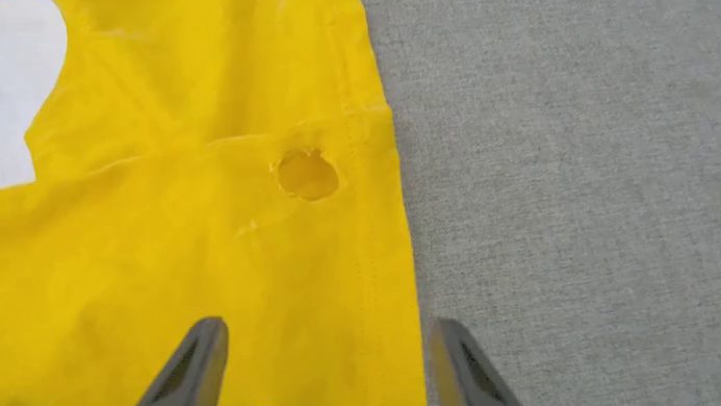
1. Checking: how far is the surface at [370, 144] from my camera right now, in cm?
It's about 18.4 cm away.
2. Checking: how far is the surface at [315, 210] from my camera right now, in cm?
It's about 17.2 cm away.
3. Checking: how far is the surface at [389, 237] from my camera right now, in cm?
It's about 17.1 cm away.
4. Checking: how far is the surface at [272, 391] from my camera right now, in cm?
It's about 14.5 cm away.
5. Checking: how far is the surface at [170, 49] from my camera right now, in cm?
It's about 21.1 cm away.
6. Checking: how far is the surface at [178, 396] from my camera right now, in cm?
It's about 8.1 cm away.
